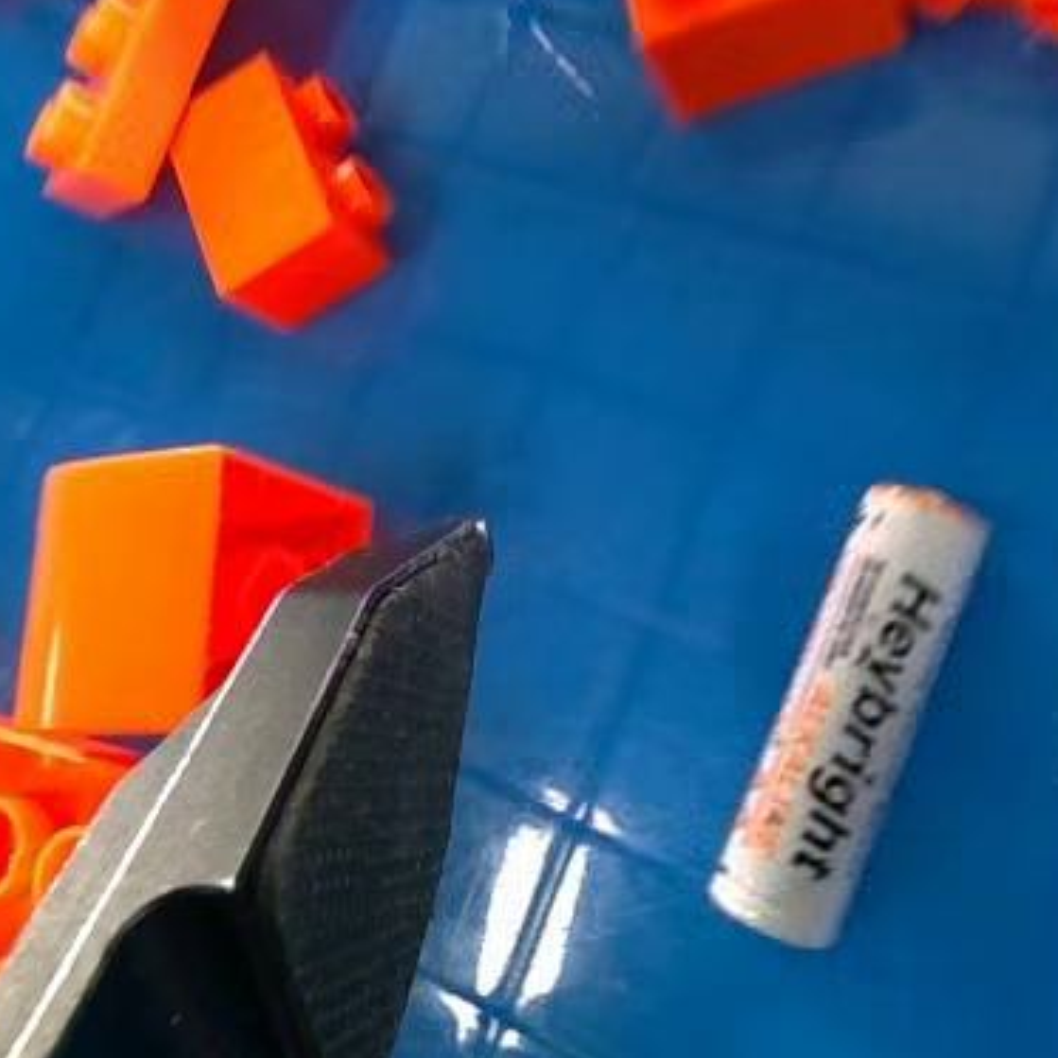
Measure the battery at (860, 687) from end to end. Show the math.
Real span ~ 5.1 cm
Opposite edges: (765, 931), (936, 492)
Span in pixels = sqrt((936 - 765)**2 + (931 - 492)**2) = 471 px
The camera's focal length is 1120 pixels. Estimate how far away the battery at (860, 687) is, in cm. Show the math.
Distance from the camera = focal length * real span / span in pixels = 1120 * 5.1 / 471 = 12.1 cm
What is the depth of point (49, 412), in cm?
17.9
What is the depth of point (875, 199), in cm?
14.1
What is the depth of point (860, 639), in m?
0.121
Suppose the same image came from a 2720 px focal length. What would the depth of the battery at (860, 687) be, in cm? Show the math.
Distance from the camera = focal length * real span / span in pixels = 2720 * 5.1 / 471 = 29.5 cm
